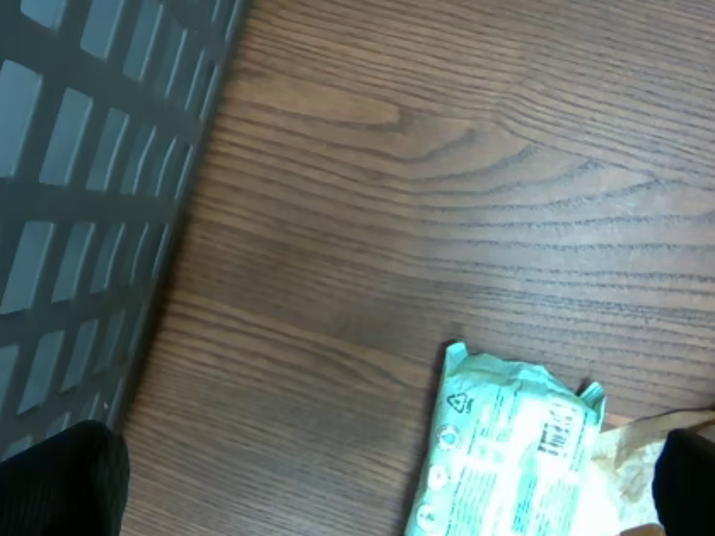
How far is the green packet at (514, 429) displaced sideways from the gripper fingers? Tell me briefly.
=> Approximately 0.062 meters right.
What's the along-axis gap between the gripper tips and the green packet at (514, 429)? Tell me briefly.
=> About 0.126 meters along the axis.
